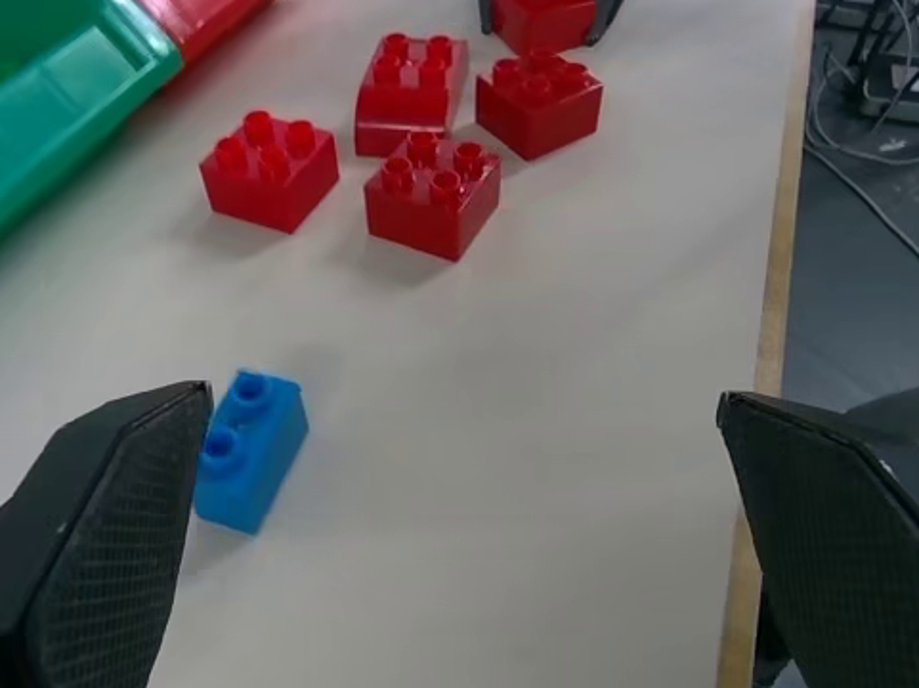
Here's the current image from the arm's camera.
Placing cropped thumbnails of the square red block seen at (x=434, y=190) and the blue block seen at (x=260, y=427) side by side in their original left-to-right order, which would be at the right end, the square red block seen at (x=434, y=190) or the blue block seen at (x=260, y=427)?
the square red block
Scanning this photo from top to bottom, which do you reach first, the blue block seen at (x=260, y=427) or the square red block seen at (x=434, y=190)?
the square red block
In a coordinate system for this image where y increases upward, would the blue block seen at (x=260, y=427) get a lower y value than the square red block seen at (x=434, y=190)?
yes
